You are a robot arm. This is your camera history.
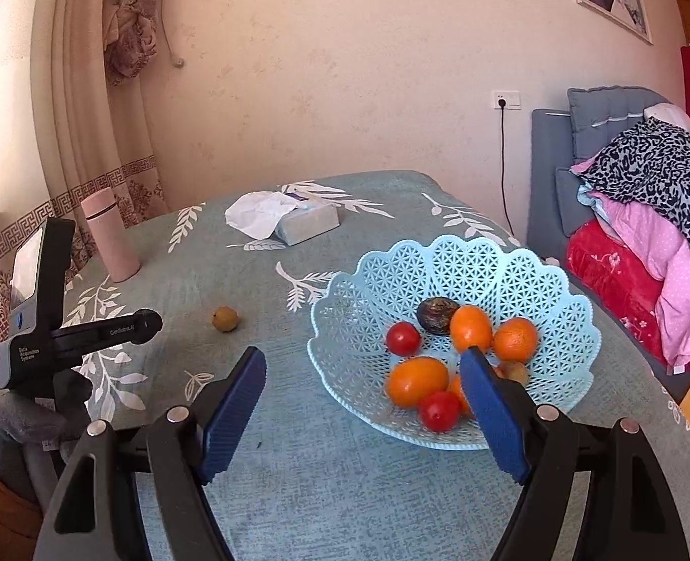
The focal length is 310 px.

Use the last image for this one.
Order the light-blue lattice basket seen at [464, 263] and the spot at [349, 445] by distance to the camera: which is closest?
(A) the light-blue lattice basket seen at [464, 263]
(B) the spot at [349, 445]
B
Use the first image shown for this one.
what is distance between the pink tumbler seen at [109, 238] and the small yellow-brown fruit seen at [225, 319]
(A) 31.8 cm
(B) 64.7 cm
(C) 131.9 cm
A
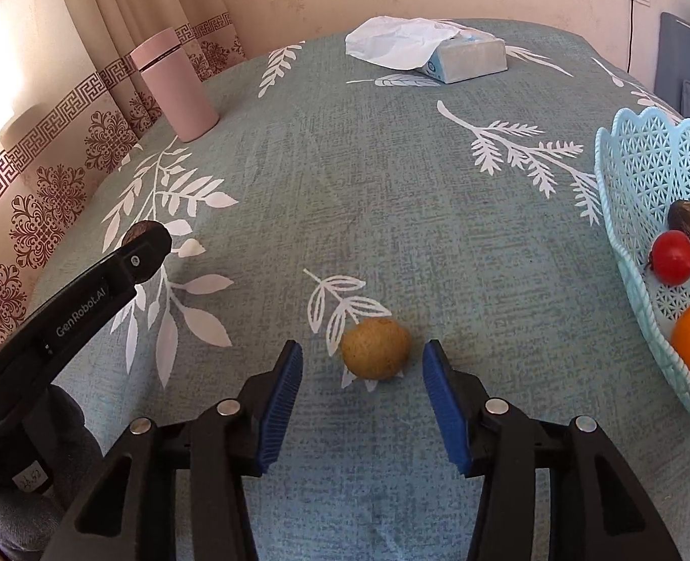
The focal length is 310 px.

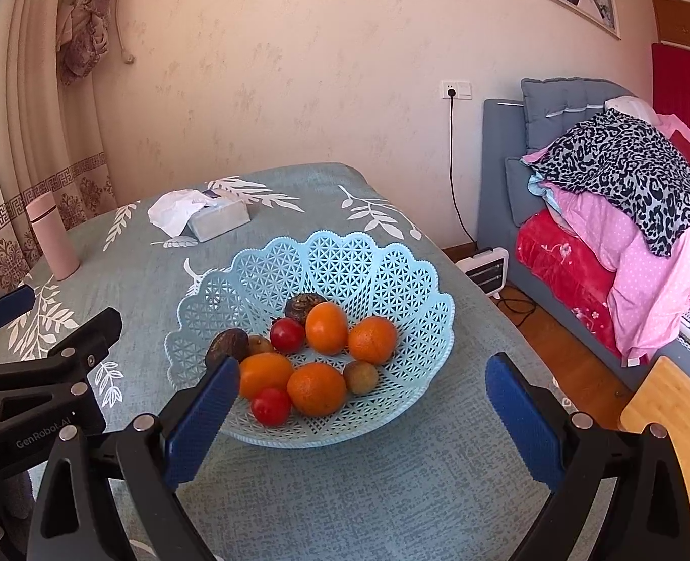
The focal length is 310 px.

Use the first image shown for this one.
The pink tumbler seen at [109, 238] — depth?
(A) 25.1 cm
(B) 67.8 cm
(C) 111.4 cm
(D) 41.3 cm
D
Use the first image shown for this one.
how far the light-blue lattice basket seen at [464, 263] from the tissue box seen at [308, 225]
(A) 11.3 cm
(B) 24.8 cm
B
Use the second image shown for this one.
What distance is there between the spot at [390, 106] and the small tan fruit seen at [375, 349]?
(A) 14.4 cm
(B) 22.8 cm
B
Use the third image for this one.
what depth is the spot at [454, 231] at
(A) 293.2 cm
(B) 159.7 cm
B
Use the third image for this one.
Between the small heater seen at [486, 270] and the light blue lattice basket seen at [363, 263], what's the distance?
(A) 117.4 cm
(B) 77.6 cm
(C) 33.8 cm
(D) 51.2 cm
A
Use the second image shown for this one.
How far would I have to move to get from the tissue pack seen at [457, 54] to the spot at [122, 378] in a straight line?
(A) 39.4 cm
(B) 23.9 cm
A
